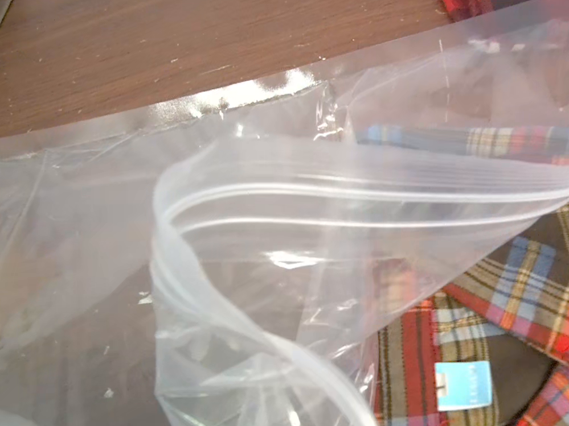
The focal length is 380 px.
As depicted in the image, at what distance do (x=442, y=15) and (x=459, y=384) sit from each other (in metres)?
0.279

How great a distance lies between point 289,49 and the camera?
0.331 m

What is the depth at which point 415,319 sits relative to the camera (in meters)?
0.181

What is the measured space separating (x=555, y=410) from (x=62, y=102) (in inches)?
14.78

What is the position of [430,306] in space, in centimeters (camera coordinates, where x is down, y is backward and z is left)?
(4.5, -18.2, -7.4)

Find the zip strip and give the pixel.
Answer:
(369, 190)

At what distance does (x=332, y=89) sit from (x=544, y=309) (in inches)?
8.36

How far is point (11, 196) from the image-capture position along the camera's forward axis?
1.043ft

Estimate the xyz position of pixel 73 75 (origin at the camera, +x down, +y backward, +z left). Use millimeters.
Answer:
(-93, -357, 151)

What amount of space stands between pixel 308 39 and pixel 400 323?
0.775 ft

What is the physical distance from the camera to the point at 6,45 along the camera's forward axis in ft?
1.266

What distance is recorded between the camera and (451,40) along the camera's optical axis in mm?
286

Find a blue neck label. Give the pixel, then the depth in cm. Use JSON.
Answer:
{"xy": [462, 381], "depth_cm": 15.9}

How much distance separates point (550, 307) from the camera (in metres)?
0.153

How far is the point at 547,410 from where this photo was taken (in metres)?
0.136

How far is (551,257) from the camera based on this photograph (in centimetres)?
16.4
